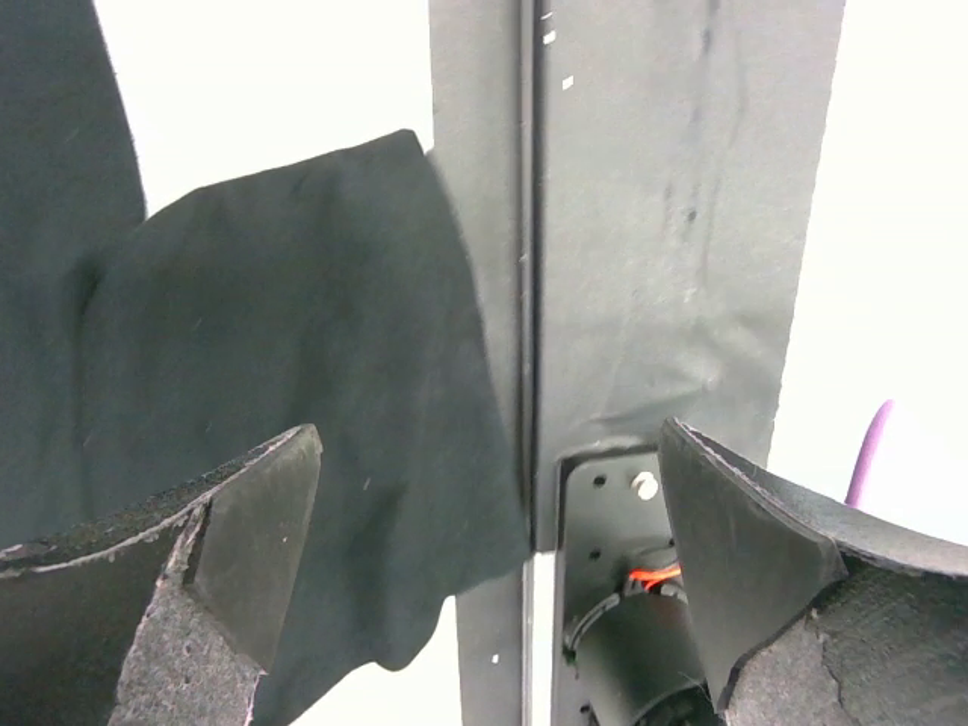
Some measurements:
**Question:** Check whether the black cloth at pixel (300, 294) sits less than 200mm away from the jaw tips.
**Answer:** yes

